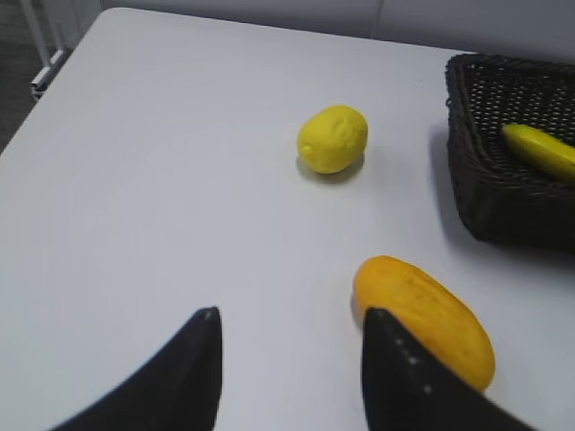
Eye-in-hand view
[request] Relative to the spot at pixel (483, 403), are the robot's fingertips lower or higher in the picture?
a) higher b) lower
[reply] a) higher
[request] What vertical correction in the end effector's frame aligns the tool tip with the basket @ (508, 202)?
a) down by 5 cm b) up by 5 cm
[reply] a) down by 5 cm
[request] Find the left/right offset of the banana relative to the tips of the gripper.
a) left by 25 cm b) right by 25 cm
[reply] b) right by 25 cm
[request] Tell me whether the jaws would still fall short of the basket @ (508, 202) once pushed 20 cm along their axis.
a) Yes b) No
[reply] a) Yes
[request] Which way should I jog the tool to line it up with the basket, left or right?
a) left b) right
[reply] b) right
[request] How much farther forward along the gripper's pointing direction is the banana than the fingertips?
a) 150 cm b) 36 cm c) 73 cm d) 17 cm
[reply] b) 36 cm
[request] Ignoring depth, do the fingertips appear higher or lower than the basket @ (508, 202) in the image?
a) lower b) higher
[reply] a) lower
